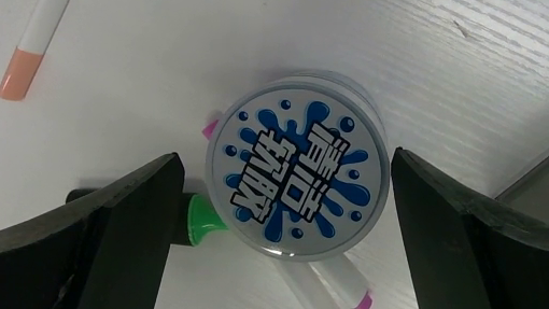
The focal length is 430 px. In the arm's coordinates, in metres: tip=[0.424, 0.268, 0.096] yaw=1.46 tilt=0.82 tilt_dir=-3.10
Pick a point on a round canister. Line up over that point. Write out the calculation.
Round canister: pixel (297, 166)
Spot straight below the gripper: (286, 160)
Gap right in the image ≈ 0.004 m
Gap up in the image ≈ -0.002 m
Image right, in the arm's axes = (cos(yaw), sin(yaw)) = (cos(1.46), sin(1.46)) = (0.111, 0.994)
Image up, in the arm's axes = (-sin(yaw), cos(yaw)) = (-0.994, 0.111)
Move = gap right × image right + gap up × image up = 0.004 × (0.111, 0.994) + (-0.002) × (-0.994, 0.111) = (0.002, 0.004) m
Goal = tip + move = (0.424, 0.268) + (0.002, 0.004) = (0.426, 0.272) m
Length of the move = √(0.002² + 0.004²) = 0.004 m
Lined up before moving (within 0.02 m)? 0.004 < 0.02, so yes
